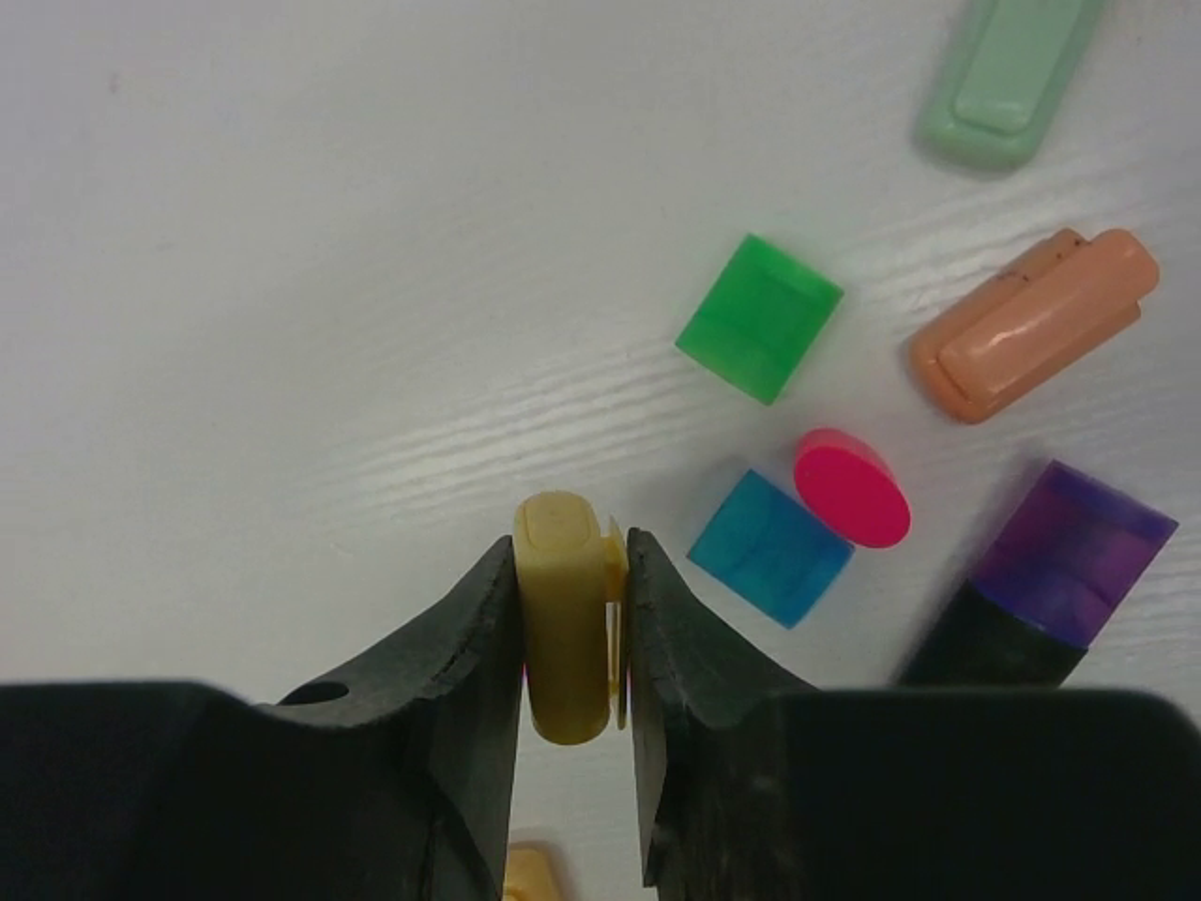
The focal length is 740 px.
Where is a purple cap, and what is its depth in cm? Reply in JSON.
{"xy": [1070, 554], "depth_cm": 15.0}
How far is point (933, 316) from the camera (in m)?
0.165
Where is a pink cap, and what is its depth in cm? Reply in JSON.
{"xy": [849, 488], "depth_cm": 14.9}
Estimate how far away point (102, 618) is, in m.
0.247
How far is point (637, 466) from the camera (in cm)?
18.9
